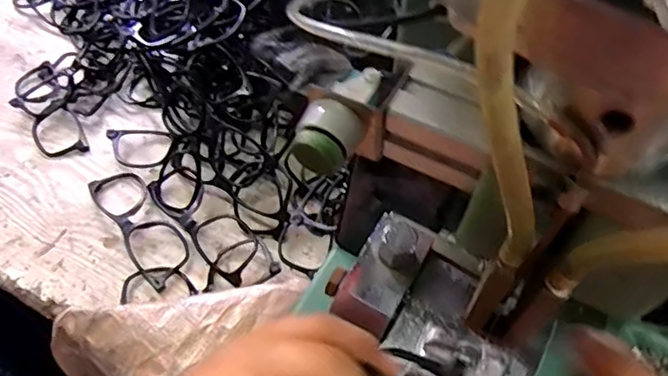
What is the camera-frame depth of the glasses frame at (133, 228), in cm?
52.0
